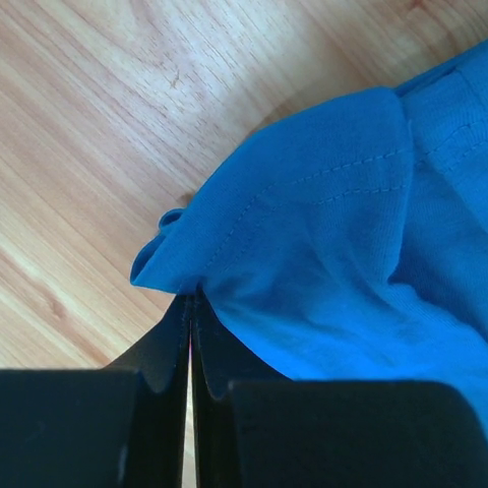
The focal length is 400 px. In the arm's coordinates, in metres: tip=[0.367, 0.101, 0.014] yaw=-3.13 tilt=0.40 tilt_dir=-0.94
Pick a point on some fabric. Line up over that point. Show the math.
Fabric: at (346, 243)
Going straight down, the gripper lands at: (192, 296)
Error right in the image: about 0.049 m
Error up in the image: about 0.032 m
Image right, in the arm's axes = (cos(yaw), sin(yaw)) = (cos(-3.13), sin(-3.13)) = (-1.000, -0.012)
Image up, in the arm's axes = (-sin(yaw), cos(yaw)) = (0.012, -1.000)
Move = error right * image right + error up * image up = 0.049 * (-1.000, -0.012) + 0.032 * (0.012, -1.000) = (-0.049, -0.033) m
New position = tip + move = (0.367, 0.101) + (-0.049, -0.033) = (0.318, 0.068) m
Distance to move = sqrt((-0.049)^2 + (-0.033)^2) = 0.059 m
Lined up before moving (within 0.02 m)? 0.059 >= 0.02, so no
